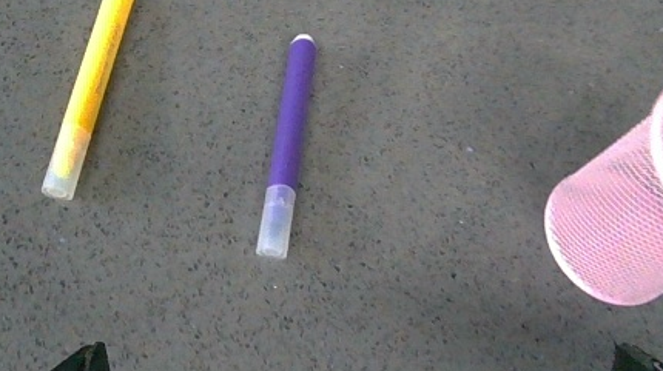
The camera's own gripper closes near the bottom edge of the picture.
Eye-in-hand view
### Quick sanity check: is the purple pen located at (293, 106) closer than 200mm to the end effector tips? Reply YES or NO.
NO

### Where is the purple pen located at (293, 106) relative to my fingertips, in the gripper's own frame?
9mm left, 34mm down, 245mm forward

